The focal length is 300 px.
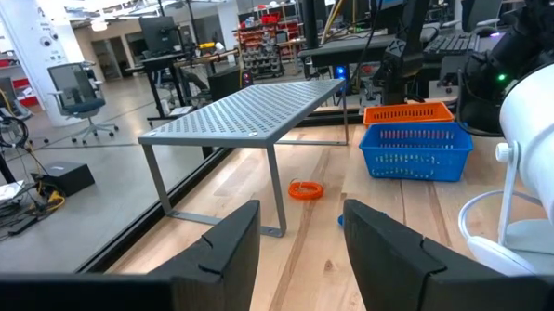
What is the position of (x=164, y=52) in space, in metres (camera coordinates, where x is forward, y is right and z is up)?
(3.814, -1.427, 1.312)

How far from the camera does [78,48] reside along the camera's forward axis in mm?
4428

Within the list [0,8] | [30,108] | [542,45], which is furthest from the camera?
[30,108]

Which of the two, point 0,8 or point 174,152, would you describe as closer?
point 174,152

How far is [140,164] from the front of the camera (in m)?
3.143

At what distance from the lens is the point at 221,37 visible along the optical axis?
427.8 centimetres

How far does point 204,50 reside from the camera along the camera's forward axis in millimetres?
4202

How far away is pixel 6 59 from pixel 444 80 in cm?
552.6

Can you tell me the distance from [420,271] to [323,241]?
12.42 inches

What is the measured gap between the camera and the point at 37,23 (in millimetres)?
4007

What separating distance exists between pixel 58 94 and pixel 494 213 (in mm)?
4488

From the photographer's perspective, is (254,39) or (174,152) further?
(254,39)

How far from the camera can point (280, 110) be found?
1.425 feet

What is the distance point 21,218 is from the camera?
2.381m

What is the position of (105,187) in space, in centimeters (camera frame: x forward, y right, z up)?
(275.2, -158.5, -29.2)

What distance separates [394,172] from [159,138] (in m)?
0.347

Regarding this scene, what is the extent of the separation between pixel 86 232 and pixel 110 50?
349.3cm

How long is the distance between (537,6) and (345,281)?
1.440ft

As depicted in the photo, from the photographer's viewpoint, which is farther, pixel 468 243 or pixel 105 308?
pixel 468 243

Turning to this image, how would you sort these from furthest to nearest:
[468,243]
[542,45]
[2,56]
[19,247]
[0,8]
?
[2,56], [0,8], [19,247], [542,45], [468,243]

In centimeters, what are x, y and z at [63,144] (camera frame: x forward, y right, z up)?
(423.8, -304.4, 15.9)

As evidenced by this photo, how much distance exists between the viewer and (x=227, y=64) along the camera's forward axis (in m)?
4.448

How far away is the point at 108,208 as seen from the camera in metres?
2.355
